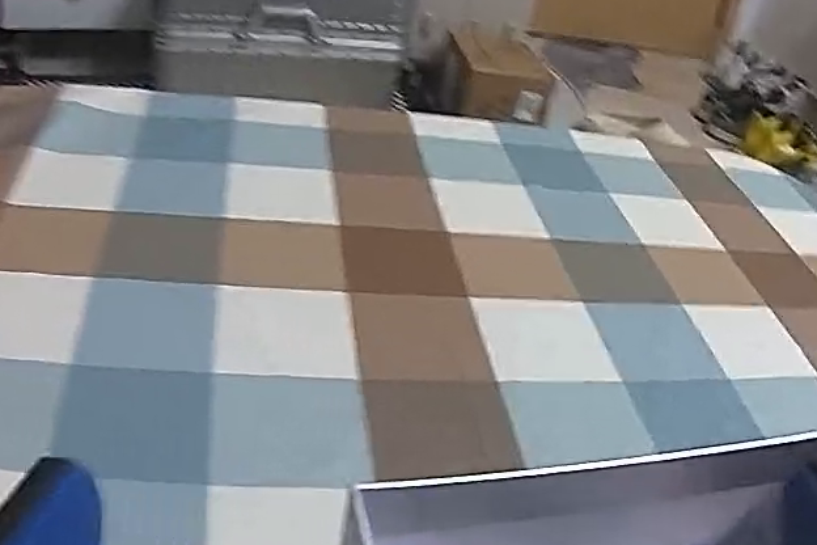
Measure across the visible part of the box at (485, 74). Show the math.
Actual size ≈ 22.4 cm
Edges: (443, 65), (552, 90)
Apparent size = √((552 - 443)² + (90 - 65)²) = 112 px
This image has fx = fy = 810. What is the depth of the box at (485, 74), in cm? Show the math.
Depth = focal length · actual size / apparent size = 810 · 22.4 / 112 = 162.0 cm
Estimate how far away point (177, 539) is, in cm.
25.9
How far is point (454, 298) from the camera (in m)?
0.414
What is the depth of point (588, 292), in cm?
44.0
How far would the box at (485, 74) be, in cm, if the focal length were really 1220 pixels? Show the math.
Depth = focal length · actual size / apparent size = 1220 · 22.4 / 112 = 244.0 cm
